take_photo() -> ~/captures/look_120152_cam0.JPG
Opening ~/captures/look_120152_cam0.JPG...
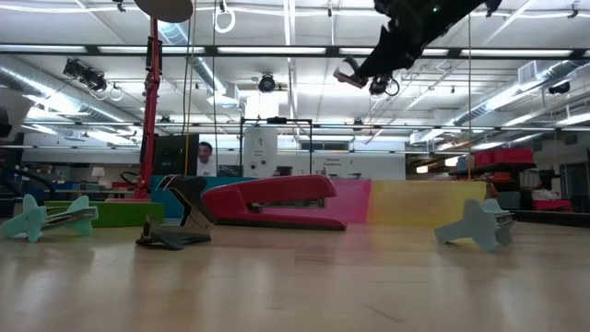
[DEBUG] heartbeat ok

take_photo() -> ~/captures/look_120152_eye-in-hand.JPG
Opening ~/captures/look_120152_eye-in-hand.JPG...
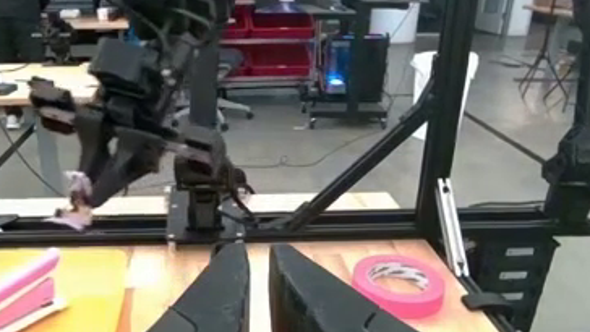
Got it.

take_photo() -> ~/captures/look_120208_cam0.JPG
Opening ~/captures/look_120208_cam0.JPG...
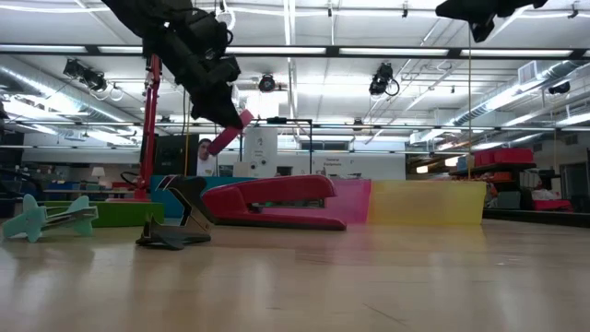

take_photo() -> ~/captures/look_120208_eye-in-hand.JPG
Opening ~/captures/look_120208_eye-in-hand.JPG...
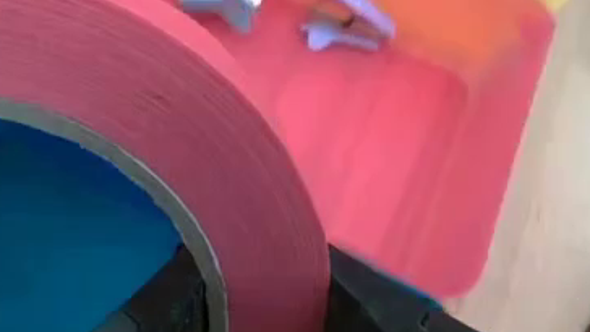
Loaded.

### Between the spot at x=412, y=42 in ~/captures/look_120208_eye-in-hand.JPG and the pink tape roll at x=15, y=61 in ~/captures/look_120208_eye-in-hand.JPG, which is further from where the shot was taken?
The spot at x=412, y=42 in ~/captures/look_120208_eye-in-hand.JPG.

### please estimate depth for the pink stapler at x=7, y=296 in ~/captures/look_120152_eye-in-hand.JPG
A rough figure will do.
0.6 metres.

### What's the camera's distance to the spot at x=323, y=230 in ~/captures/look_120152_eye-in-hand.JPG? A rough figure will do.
0.9 metres.

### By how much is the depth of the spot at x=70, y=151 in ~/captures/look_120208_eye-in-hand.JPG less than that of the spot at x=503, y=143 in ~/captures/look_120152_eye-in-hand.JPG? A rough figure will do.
3.6 metres.

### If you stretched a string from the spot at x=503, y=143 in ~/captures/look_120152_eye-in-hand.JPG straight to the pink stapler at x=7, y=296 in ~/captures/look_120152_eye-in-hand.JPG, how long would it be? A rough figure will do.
3.7 metres.

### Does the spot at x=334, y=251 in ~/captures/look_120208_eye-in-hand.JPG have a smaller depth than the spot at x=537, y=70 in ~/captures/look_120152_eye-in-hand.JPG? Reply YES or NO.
YES.

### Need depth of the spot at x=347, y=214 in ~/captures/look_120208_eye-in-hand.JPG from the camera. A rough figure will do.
0.3 metres.

